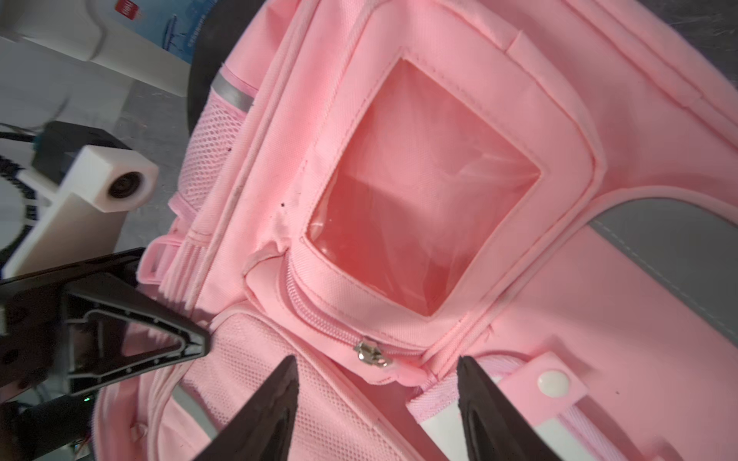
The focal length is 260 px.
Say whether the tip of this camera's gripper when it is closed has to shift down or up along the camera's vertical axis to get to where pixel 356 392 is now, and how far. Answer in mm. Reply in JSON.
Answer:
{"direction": "down", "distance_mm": 36}

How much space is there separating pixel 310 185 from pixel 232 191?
5.8 centimetres

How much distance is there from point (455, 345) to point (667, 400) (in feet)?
0.287

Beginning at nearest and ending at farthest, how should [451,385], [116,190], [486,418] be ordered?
[486,418] → [451,385] → [116,190]

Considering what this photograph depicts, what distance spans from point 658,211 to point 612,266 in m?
0.027

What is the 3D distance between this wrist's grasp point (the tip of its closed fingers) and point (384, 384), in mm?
61

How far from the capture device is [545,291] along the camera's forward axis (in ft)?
0.409

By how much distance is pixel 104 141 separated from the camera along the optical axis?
0.162 metres

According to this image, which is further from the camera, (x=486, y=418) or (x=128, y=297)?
(x=128, y=297)

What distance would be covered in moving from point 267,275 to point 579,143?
0.156 meters

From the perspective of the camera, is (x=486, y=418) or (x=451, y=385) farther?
(x=451, y=385)

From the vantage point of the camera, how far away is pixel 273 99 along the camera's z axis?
0.130m

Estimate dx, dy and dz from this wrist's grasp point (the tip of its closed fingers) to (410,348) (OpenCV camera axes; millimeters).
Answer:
(19, 10, 41)

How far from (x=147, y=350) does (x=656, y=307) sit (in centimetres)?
29.1

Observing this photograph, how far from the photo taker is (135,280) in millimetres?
182

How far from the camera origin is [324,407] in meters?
0.145

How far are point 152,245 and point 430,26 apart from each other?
0.202m

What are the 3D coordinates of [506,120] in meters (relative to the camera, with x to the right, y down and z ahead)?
(0.052, -0.038, 0.101)

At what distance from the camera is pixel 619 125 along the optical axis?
0.111 m

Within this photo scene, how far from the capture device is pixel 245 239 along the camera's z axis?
155 millimetres

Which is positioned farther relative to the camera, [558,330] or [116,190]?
[116,190]

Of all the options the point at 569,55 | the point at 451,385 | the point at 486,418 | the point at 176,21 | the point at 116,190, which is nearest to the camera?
the point at 486,418

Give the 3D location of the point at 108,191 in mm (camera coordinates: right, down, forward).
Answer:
(-156, -18, 152)

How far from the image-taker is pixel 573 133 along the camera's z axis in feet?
0.326

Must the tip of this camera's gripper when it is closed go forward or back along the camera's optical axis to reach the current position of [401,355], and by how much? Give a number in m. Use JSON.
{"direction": "forward", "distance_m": 0.041}

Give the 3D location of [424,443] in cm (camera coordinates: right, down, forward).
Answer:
(2.7, 11.0, 14.0)

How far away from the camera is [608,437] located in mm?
117
